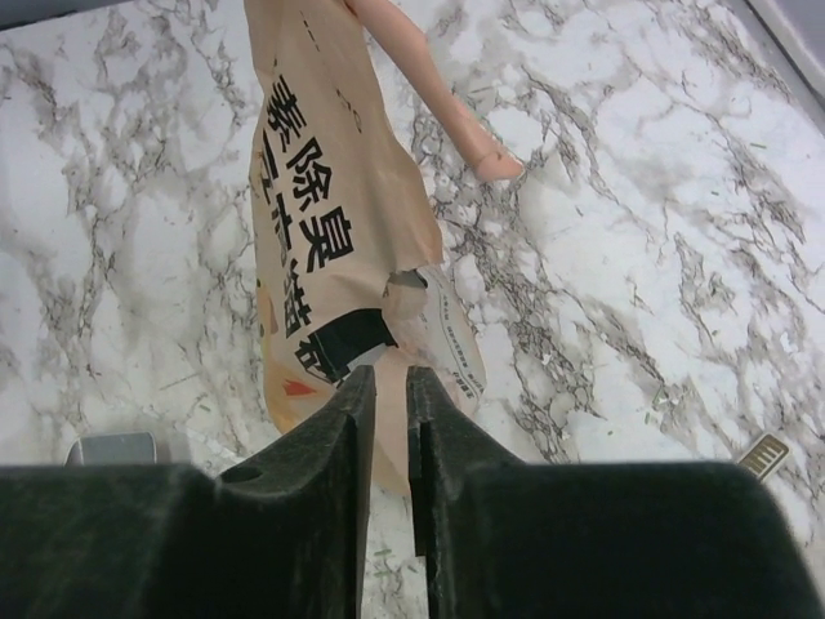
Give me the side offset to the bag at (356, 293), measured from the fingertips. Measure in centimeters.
1.4 centimeters to the left
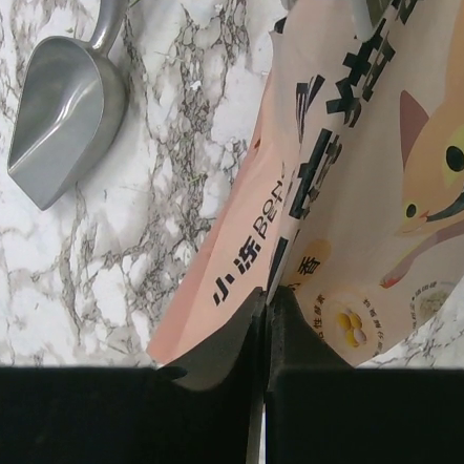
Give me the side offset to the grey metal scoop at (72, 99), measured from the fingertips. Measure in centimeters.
17.7 centimeters to the left
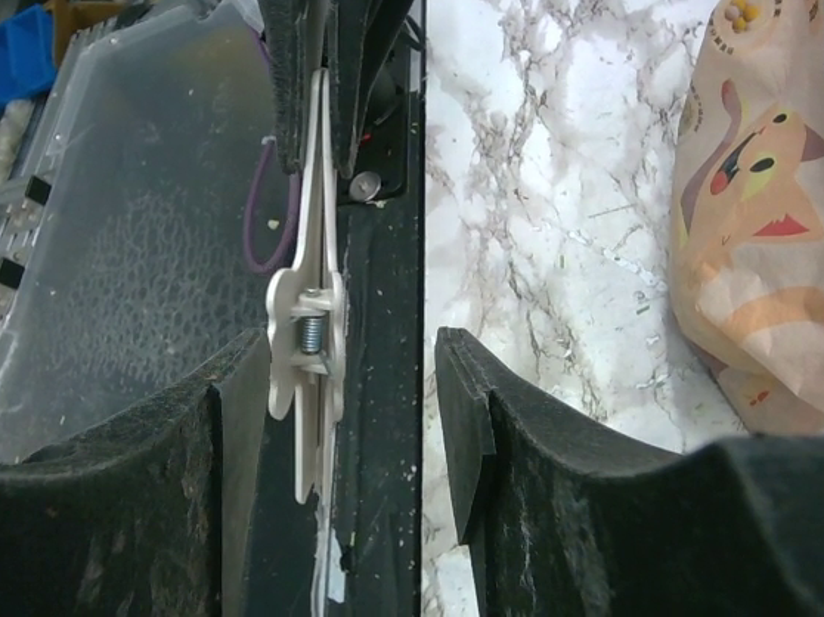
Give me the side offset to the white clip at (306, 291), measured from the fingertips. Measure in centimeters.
1.4 centimeters to the left
